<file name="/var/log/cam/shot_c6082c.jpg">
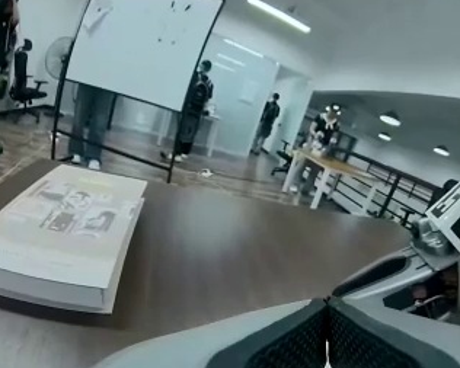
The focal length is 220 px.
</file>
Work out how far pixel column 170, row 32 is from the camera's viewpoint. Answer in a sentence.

From where the picture was taken, pixel column 170, row 32 is about 1.56 meters away.

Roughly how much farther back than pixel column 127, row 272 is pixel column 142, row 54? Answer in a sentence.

Seen from the camera, pixel column 142, row 54 lies further off than pixel column 127, row 272 by about 1.37 meters.

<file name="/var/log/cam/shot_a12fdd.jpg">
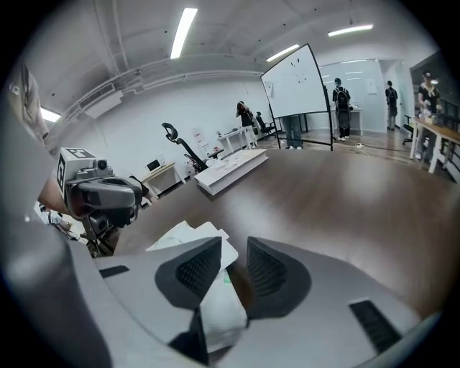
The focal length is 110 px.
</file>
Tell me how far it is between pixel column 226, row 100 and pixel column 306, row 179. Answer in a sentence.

distance from pixel column 226, row 100 to pixel column 306, row 179 is roughly 4.21 meters

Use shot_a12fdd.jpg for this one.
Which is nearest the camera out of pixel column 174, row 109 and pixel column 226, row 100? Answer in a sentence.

Between pixel column 174, row 109 and pixel column 226, row 100, the lens is nearest to pixel column 174, row 109.

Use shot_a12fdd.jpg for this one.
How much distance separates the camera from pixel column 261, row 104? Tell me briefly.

The camera depth at pixel column 261, row 104 is 4.05 meters.

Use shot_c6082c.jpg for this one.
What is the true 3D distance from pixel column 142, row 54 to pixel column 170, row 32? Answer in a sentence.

In the real scene, pixel column 142, row 54 and pixel column 170, row 32 are separated by 0.27 meters, point to point.

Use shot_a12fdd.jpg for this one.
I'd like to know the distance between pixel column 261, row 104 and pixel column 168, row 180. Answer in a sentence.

Pixel column 168, row 180 lies at a distance from pixel column 261, row 104 of about 4.77 meters.

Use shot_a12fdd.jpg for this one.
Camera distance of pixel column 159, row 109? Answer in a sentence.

The camera is separated from pixel column 159, row 109 by 2.31 meters.

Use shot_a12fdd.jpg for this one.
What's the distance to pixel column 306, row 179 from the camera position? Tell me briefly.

Pixel column 306, row 179 sits 0.23 meters from the camera.

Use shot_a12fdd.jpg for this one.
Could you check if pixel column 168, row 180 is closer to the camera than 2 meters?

No.

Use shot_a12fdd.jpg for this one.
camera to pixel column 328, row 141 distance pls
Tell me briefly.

Pixel column 328, row 141 is at a depth of 2.14 meters.

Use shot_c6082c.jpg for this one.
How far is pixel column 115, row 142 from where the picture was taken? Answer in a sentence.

From the lens, pixel column 115, row 142 is about 3.64 meters away.

